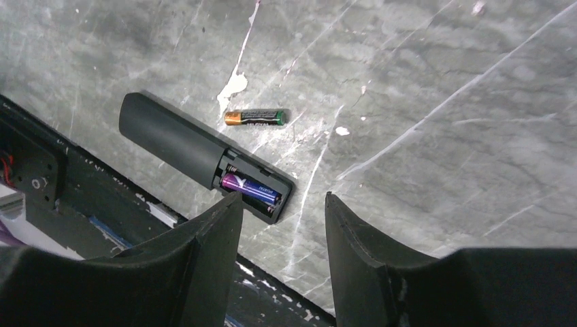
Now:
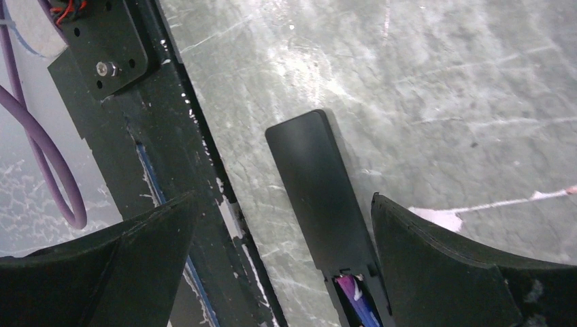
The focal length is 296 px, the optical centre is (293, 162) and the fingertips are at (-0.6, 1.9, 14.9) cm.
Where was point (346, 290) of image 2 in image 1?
[234, 185]
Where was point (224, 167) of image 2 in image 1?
[133, 182]
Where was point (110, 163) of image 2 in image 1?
[86, 248]
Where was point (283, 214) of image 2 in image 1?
[178, 178]
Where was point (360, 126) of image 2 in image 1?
[158, 81]
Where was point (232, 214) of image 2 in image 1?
[162, 211]
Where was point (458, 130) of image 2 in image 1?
[191, 31]
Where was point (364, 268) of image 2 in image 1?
[224, 158]
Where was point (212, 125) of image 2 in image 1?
[110, 162]
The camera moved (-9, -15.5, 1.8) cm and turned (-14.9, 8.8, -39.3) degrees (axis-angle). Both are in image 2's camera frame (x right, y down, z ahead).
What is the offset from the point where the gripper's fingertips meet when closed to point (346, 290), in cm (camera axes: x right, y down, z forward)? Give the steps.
Match in image 1: (234, 185)
Lens distortion: small
Without the rotation = (234, 185) rotated by (14.9, -8.8, 39.3) degrees = (211, 50)
Parallax in y = 50 - 290 = -240 px
Pixels from centre = 50 - 162 = -112 px
Depth = (focal length * move down - pixels from centre * move ahead) / parallax = (296 * (-15.5) - (-112) * 1.8) / (-240) = (-4588 - (-201.6)) / (-240) = -4386.4 / (-240) = 18.3 cm
Right of the camera = (x - centre x) * depth / focal length = (346 - 293) * 18.3 / 296 = 3.3 cm
Down from the camera = (y - centre y) * depth / focal length = (290 - 162) * 18.3 / 296 = 7.9 cm
Offset = (right, down, depth) - fingertips = (3.3, 7.9, 18.3) - (-0.6, 1.9, 14.9) = (3.9, 6.0, 3.4) cm
Would closing now pinch that exact spot? no
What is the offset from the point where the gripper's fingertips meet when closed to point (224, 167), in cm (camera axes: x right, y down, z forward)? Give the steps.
Match in image 1: (133, 182)
Lens distortion: small
Without the rotation = (133, 182) rotated by (14.9, -8.8, 39.3) degrees = (115, -35)
Parallax in y = -35 - 167 = -202 px
Pixels from centre = -35 - 162 = -197 px
Depth = (focal length * move down - pixels from centre * move ahead) / parallax = (296 * (-15.5) - (-197) * 1.8) / (-202) = (-4588 - (-354.6)) / (-202) = -4233.4 / (-202) = 21.0 cm
Right of the camera = (x - centre x) * depth / focal length = (224 - 293) * 21.0 / 296 = -4.9 cm
Down from the camera = (y - centre y) * depth / focal length = (167 - 162) * 21.0 / 296 = 0.4 cm
Offset = (right, down, depth) - fingertips = (-4.9, 0.4, 21.0) - (-0.6, 1.9, 14.9) = (-4.3, -1.5, 6.1) cm
Would closing now pinch that exact spot? no
